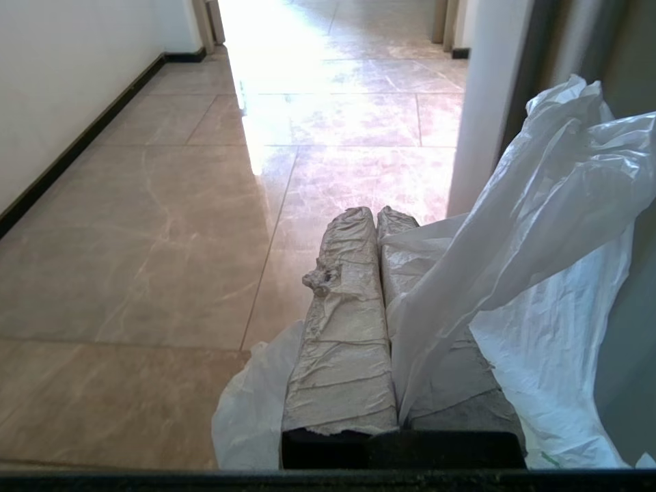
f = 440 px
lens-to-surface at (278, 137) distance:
154.7 centimeters
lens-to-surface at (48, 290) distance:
106.9 centimeters
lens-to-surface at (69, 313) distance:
101.0 centimeters
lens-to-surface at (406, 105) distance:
168.1 centimeters
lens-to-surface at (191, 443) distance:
77.5 centimeters
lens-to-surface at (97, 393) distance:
85.6 centimeters
